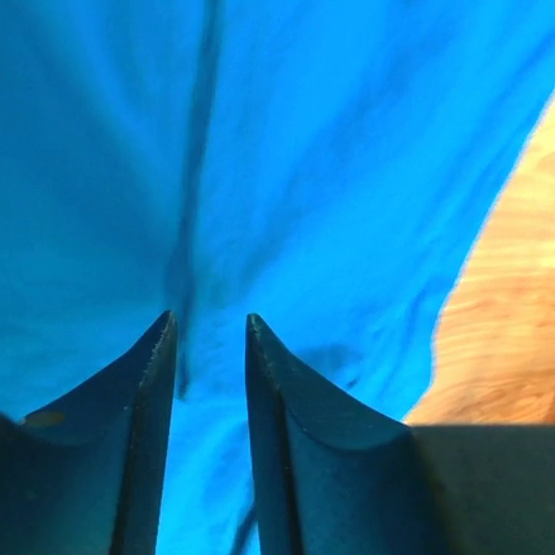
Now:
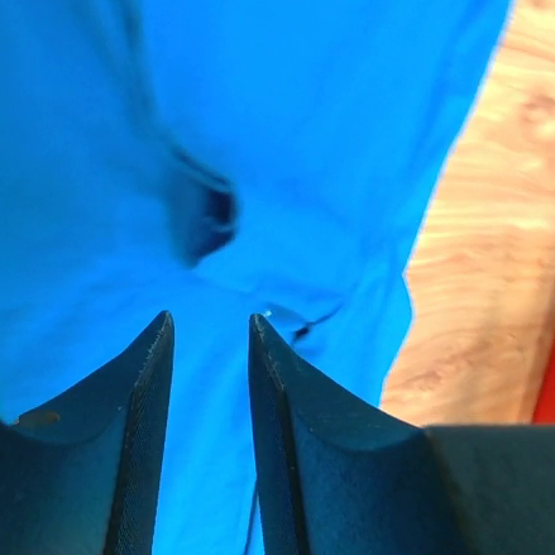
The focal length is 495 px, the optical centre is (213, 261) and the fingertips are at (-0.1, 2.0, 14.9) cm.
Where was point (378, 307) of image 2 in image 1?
[393, 366]
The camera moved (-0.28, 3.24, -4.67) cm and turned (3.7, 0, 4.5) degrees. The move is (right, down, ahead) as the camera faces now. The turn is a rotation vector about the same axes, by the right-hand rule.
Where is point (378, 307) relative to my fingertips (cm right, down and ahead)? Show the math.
Match in image 1: (393, 366)
Lens distortion: small
With the camera's turn undone = (393, 366) rotated by (-3.7, 0, -4.5) degrees = (405, 385)
Disparity in y = 385 − 307 = 78 px
Pixels from centre = 385 − 261 = 124 px
Depth = (focal length × move down − pixels from centre × move ahead) / disparity = (495 × 3.24 − 124 × (-4.67)) / 78 = (1603.8 − (-579.08)) / 78 = 2182.88 / 78 = 28.0 cm
Right of the camera = (x − centre x) × depth / focal length = (378 − 213) × 28.0 / 495 = 9.3 cm
Down from the camera = (y − centre y) × depth / focal length = (307 − 261) × 28.0 / 495 = 2.6 cm
From the fingertips = (right, down, depth) − fingertips = (9.3, 2.6, 28.0) − (-0.1, 2.0, 14.9) = (9.4, 0.6, 13.1) cm
Between the fingers? no
